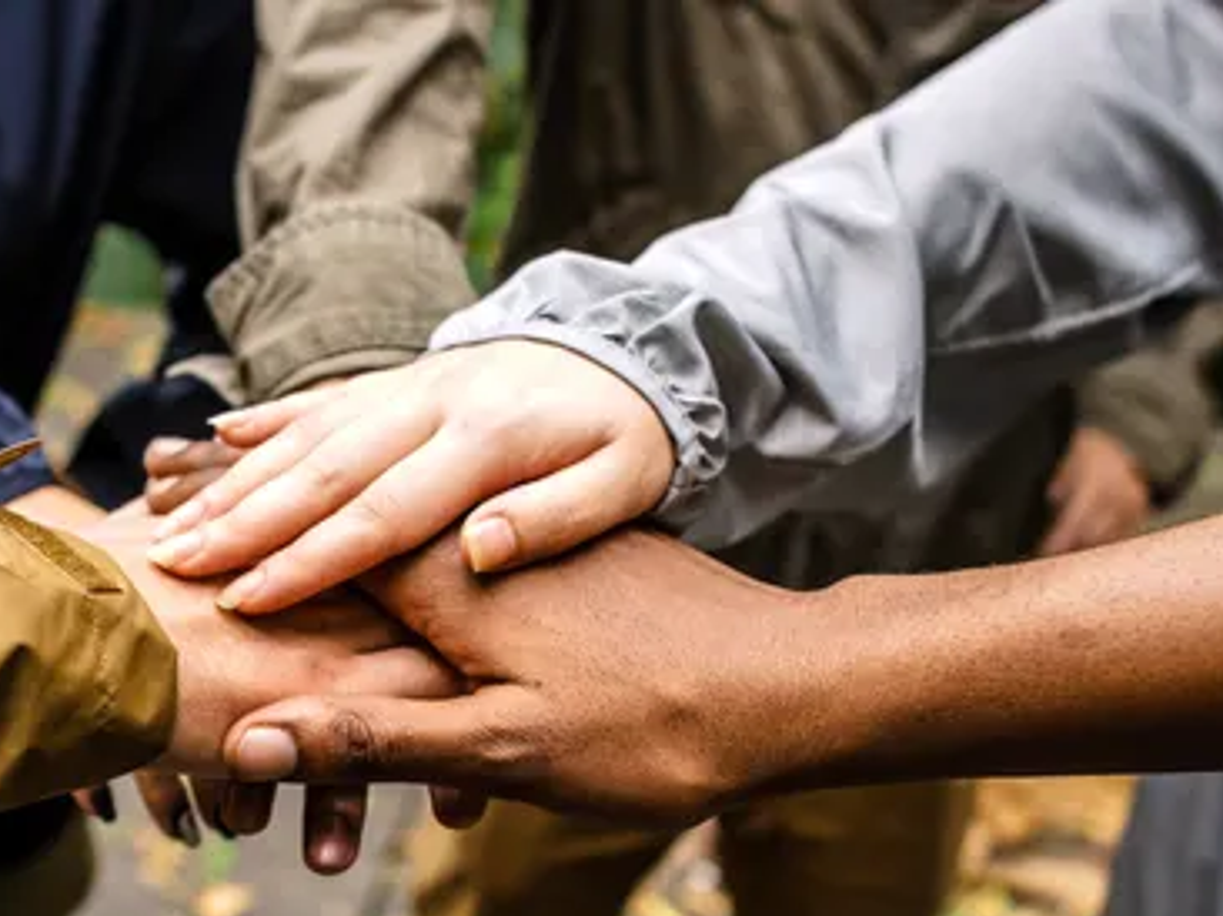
Operator: Please report the distance between the lens and pixel column 873, row 834. (in cm)
Robot: 128.4 cm.
Operator: Estimate depth: the jacket cuff @ column 339, row 295. (in cm)
Robot: 107.3 cm.
Operator: Would you say pixel column 492, row 553 lies more than 60 cm from where the camera is? Yes or no?
Robot: Yes.
Operator: the depth at pixel column 1141, row 35? (in cm)
Robot: 100.1 cm.
Operator: Work out how far the jacket cuff @ column 339, row 295 is from pixel column 492, row 553. (in cm)
Robot: 19.3 cm.
